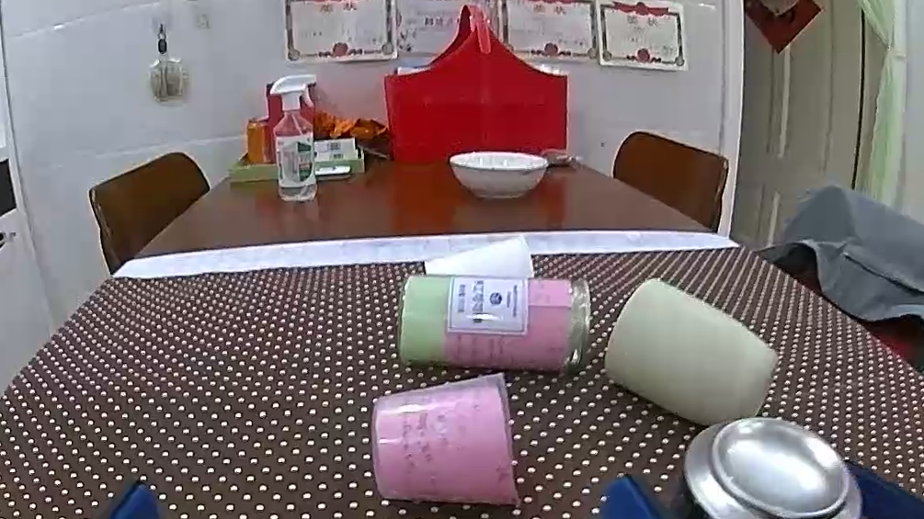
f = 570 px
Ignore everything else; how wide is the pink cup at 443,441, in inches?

2.6 in.

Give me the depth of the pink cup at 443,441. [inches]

10.5 in.

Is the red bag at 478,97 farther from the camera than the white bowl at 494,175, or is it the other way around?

The red bag.

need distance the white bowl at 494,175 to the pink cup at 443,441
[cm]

69.4 cm.

